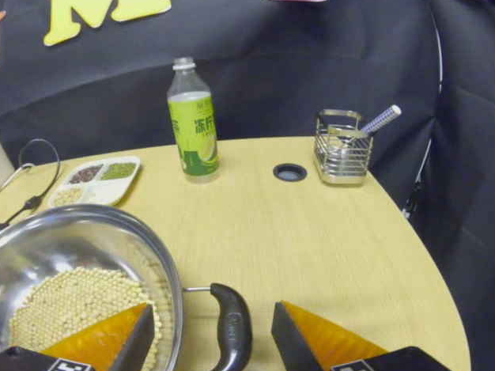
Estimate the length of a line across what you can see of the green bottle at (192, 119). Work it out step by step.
Physical size ≈ 5.9 cm
Endpoints: (172, 124), (214, 115)
Size in pixels = √((214 - 172)² + (124 - 115)²) = 43 px
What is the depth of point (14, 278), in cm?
23.0
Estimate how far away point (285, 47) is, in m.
0.461
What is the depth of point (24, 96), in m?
0.520
